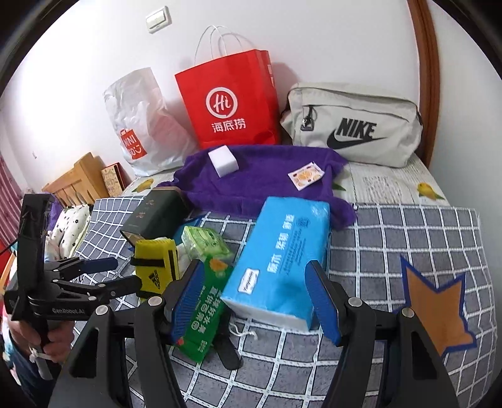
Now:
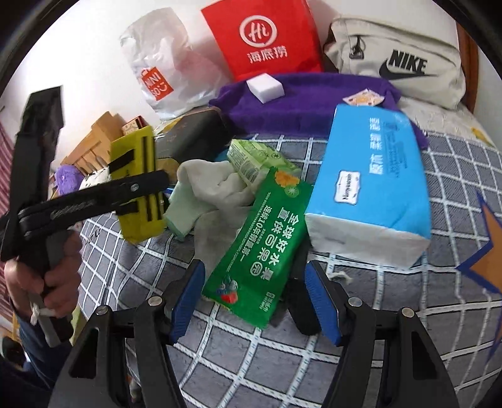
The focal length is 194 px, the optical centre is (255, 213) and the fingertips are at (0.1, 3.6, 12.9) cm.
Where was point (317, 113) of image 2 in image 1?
[255, 201]
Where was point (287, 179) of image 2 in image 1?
[218, 265]
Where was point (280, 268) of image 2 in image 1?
[210, 326]
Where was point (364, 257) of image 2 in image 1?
[272, 322]
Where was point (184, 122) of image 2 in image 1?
[152, 199]
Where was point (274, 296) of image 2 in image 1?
[206, 343]
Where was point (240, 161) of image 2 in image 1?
[189, 246]
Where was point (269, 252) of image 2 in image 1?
[203, 315]
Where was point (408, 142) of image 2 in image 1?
[313, 238]
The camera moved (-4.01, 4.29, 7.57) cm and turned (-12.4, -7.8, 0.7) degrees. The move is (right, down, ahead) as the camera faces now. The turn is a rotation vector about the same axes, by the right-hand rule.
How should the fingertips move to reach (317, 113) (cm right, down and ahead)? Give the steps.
In image 1: (255, 201)
Lens distortion: too large to triangulate
Depth by eye ≈ 21.1 cm
Right of the camera ≈ 7.9 cm
Down from the camera ≈ -12.6 cm
From the fingertips = (right, down, depth) - fingertips = (7.9, -12.6, 21.1) - (0.1, 3.6, 12.9) = (7.8, -16.2, 8.2) cm
Is that point where the fingertips would close? no
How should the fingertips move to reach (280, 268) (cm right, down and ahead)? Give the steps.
In image 1: (210, 326)
Lens distortion: too large to triangulate
Depth by eye ≈ 13.9 cm
Right of the camera ≈ 1.9 cm
Down from the camera ≈ 4.1 cm
From the fingertips = (right, down, depth) - fingertips = (1.9, 4.1, 13.9) - (0.1, 3.6, 12.9) = (1.8, 0.5, 1.0) cm
Is that point where the fingertips would close? maybe
